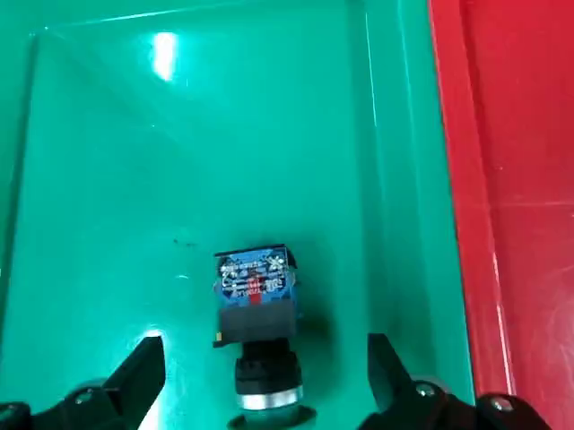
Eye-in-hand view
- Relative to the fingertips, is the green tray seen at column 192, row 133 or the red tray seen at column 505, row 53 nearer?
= green tray
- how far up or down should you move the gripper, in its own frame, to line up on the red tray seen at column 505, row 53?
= 13.9 cm up
